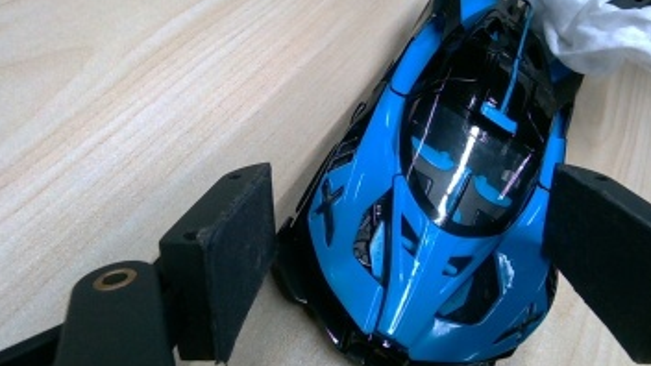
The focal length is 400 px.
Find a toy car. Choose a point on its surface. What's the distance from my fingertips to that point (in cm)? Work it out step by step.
Where the fingertips would meet: pixel (409, 189), depth ≈ 11.4 cm
Toy car: pixel (417, 268), depth ≈ 8.4 cm
Ahead = object depth − fingertip depth = 8.4 − 11.4 = -3.0 cm
Right of the fingertips ≈ -0.1 cm
Down from the fingertips ≈ 1.5 cm
Total distance = √(ahead² + right² + down²) = √((-3.0)² + (-0.1)² + 1.5²) = 3.4 cm
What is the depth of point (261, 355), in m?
0.095
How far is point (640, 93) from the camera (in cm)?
20.5
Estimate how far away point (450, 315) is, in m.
0.084
